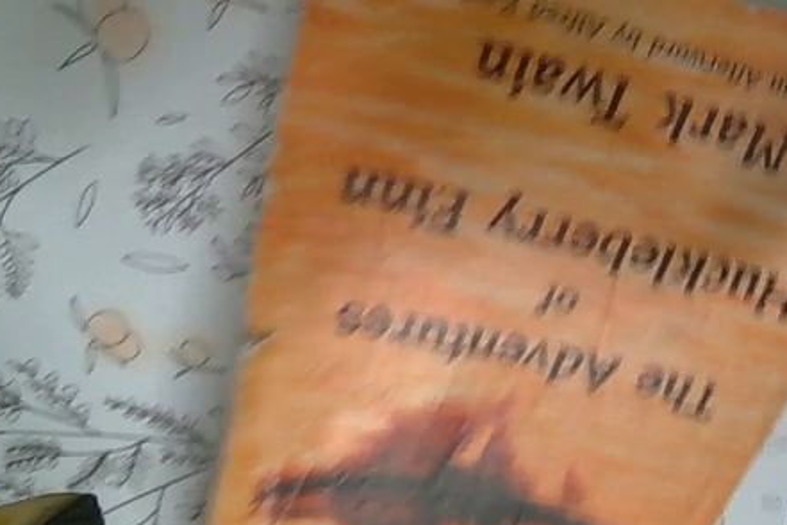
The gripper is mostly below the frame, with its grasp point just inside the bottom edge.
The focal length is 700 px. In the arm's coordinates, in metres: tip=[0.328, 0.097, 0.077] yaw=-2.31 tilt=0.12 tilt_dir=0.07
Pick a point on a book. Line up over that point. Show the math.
Book: pixel (541, 329)
Where the gripper would land: (461, 381)
Offset right in the picture ~ 0.015 m
Offset up in the picture ~ 0.009 m
Picture right, in the arm's axes = (cos(yaw), sin(yaw)) = (cos(-2.31), sin(-2.31)) = (-0.674, -0.739)
Picture up, in the arm's axes = (-sin(yaw), cos(yaw)) = (0.739, -0.674)
Move = offset right * picture right + offset up * picture up = 0.015 * (-0.674, -0.739) + 0.009 * (0.739, -0.674) = (-0.003, -0.017) m
Goal = tip + move = (0.328, 0.097) + (-0.003, -0.017) = (0.325, 0.080) m
Length of the move = sqrt((-0.003)**2 + (-0.017)**2) = 0.017 m
Lined up before the move (within 0.02 m)? 0.017 < 0.02, so yes
